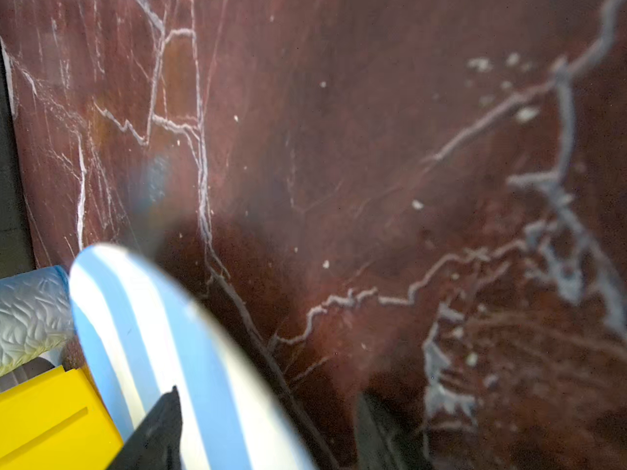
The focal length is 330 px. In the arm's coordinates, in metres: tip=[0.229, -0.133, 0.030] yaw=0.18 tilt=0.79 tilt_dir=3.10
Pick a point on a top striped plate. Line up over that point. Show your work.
Top striped plate: pixel (154, 343)
Spot straight below the gripper: (308, 366)
Error right in the picture ≈ -0.090 m
Error up in the picture ≈ -0.033 m (as if seen from straight overhead; perspective puts the point's pixel above the landing spot)
Picture right, in the arm's axes = (cos(yaw), sin(yaw)) = (cos(0.18), sin(0.18)) = (0.984, 0.179)
Picture up, in the arm's axes = (-sin(yaw), cos(yaw)) = (-0.179, 0.984)
Move = error right × picture right + error up × picture up = -0.090 × (0.984, 0.179) + (-0.033) × (-0.179, 0.984) = (-0.083, -0.049) m
New position = tip + move = (0.229, -0.133) + (-0.083, -0.049) = (0.146, -0.182) m
Distance to move = √((-0.083)² + (-0.049)²) = 0.096 m
Already lined up (within 0.02 m)? 0.096 ≥ 0.02, so no
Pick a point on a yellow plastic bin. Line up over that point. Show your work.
Yellow plastic bin: pixel (42, 437)
Spot straight below the gripper: (308, 366)
Error right in the picture ≈ -0.245 m
Error up in the picture ≈ -0.184 m
Picture right, in the arm's axes = (cos(yaw), sin(yaw)) = (cos(0.18), sin(0.18)) = (0.984, 0.179)
Picture up, in the arm's axes = (-sin(yaw), cos(yaw)) = (-0.179, 0.984)
Move = error right × picture right + error up × picture up = -0.245 × (0.984, 0.179) + (-0.184) × (-0.179, 0.984) = (-0.208, -0.225) m
New position = tip + move = (0.229, -0.133) + (-0.208, -0.225) = (0.021, -0.358) m
Distance to move = √((-0.208)² + (-0.225)²) = 0.306 m
Already lined up (within 0.02 m)? 0.306 ≥ 0.02, so no
